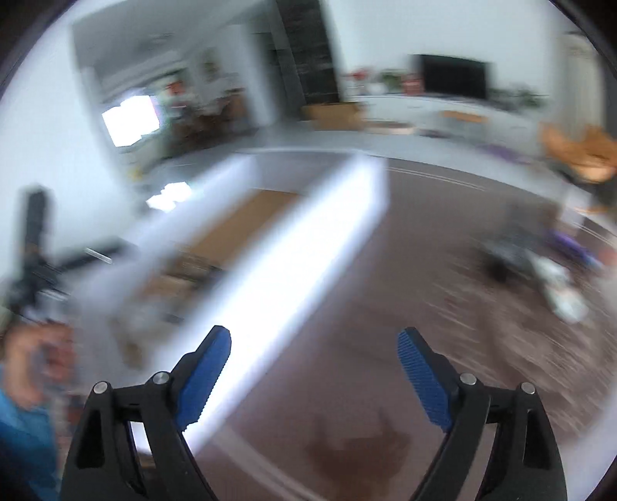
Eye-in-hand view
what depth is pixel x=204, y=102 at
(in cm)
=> 330.2 cm
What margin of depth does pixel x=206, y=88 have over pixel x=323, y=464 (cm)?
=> 297.0 cm
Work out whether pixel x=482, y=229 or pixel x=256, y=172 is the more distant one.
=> pixel x=256, y=172
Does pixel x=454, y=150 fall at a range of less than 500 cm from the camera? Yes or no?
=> yes
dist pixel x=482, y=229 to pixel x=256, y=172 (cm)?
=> 51.1 cm
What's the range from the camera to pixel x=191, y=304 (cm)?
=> 34.5 cm
